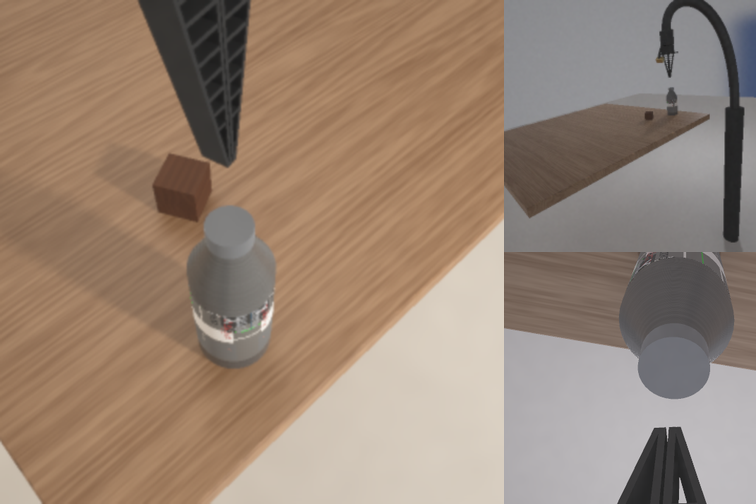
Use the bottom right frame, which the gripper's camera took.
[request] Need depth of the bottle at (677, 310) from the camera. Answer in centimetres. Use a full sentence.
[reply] Measured from the camera, the bottle at (677, 310) is 17.2 cm away.
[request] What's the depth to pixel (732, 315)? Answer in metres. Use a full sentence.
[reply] The camera sees pixel (732, 315) at a depth of 0.192 m.
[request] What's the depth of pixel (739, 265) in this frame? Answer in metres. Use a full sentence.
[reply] In camera coordinates, pixel (739, 265) has a depth of 0.281 m.
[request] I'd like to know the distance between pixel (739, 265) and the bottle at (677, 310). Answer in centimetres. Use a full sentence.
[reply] The distance from pixel (739, 265) to the bottle at (677, 310) is 13.5 cm.
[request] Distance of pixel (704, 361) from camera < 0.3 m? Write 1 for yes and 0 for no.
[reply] 1
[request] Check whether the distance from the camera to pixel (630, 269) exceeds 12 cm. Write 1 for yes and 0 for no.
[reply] 1
